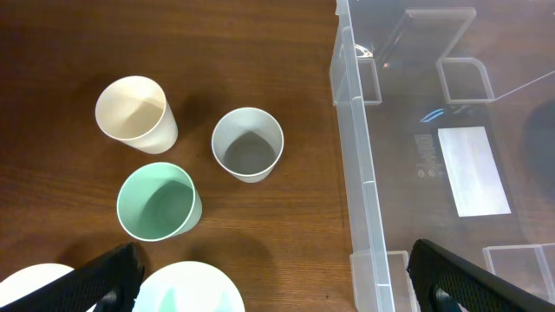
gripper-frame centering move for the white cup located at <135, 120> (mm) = 183 to the left; 45 down
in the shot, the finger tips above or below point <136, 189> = below
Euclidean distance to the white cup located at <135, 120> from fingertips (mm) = 331
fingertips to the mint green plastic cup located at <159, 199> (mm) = 294
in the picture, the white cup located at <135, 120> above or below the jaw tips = above
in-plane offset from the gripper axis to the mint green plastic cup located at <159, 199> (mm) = 148 to the left; 129 down
